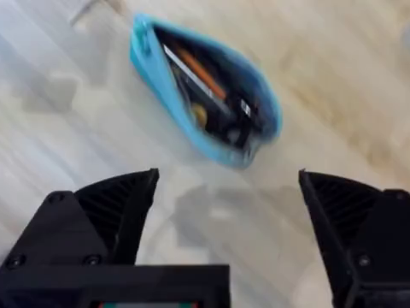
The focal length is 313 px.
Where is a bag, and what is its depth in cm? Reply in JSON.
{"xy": [231, 147], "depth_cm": 38.7}
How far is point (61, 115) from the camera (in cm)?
42.7
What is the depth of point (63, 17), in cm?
44.0
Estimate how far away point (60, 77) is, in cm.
43.1
